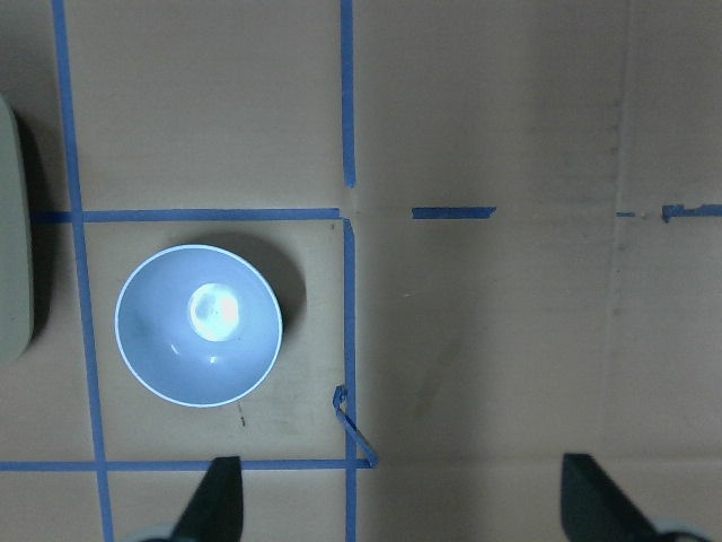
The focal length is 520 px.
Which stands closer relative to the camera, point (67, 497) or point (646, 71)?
point (646, 71)

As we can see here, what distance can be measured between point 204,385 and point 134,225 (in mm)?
156

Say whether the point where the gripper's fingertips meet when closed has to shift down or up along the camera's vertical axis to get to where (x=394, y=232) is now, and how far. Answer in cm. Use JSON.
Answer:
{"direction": "up", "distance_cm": 9.3}

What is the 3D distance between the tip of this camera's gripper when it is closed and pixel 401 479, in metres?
0.376

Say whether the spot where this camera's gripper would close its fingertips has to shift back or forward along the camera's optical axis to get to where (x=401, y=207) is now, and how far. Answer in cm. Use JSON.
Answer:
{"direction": "forward", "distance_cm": 30.3}

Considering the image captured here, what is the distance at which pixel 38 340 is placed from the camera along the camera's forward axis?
482mm

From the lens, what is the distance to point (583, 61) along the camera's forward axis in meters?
0.444

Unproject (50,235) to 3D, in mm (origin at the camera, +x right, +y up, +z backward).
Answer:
(-283, 31, -466)

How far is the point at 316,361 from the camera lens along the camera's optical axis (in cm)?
48.8

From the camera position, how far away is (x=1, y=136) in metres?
0.416

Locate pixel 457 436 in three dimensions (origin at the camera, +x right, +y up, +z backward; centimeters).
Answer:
(8.8, -15.9, -50.0)

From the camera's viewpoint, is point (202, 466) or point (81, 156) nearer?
point (81, 156)

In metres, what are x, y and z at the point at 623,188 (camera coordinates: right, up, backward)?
(0.227, 0.073, -0.460)

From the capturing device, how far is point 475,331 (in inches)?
18.99

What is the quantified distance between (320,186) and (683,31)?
0.335m

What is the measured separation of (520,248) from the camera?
18.48 inches

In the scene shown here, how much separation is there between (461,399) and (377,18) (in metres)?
0.347

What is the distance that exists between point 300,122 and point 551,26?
0.227m

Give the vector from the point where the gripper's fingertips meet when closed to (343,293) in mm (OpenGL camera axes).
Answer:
(-32, 38, -316)

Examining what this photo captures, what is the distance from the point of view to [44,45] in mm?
439

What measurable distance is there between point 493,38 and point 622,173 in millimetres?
162

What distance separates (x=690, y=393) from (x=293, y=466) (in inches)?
15.18

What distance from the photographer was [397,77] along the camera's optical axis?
0.445 metres

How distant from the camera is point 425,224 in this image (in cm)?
46.6
